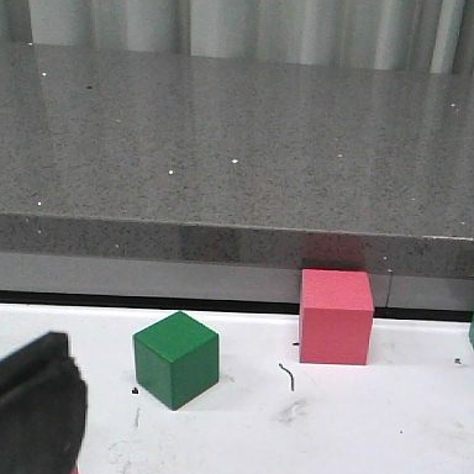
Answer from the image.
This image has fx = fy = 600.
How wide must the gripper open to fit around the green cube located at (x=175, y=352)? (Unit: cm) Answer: around 7.4 centimetres
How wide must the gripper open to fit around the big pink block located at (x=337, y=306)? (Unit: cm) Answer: around 5.9 centimetres
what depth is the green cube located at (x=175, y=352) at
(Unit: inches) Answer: around 17.8 inches
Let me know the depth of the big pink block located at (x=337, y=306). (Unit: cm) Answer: around 49.9 centimetres
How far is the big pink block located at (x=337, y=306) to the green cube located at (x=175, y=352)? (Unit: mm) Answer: around 135 millimetres
